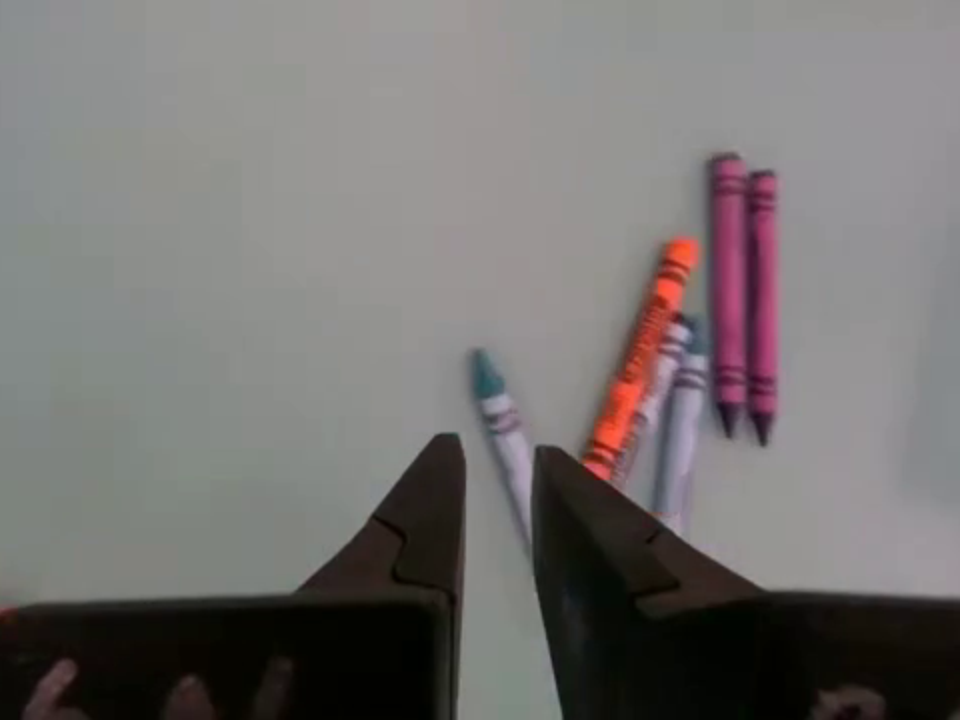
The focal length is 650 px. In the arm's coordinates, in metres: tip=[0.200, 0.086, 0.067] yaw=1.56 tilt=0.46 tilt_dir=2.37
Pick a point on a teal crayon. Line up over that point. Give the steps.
Teal crayon: at (499, 433)
Spot straight below the gripper: (406, 430)
Error right in the picture ≈ 0.023 m
Error up in the picture ≈ -0.001 m
Picture right, in the arm's axes = (cos(yaw), sin(yaw)) = (cos(1.56), sin(1.56)) = (0.011, 1.000)
Picture up, in the arm's axes = (-sin(yaw), cos(yaw)) = (-1.000, 0.011)
Move = error right * picture right + error up * picture up = 0.023 * (0.011, 1.000) + (-0.001) * (-1.000, 0.011) = (0.001, 0.023) m
Target = tip + move = (0.200, 0.086) + (0.001, 0.023) = (0.201, 0.109) m
Length of the move = sqrt(0.001^2 + 0.023^2) = 0.023 m
Lined up before moving (within 0.02 m)? 0.023 >= 0.02, so no
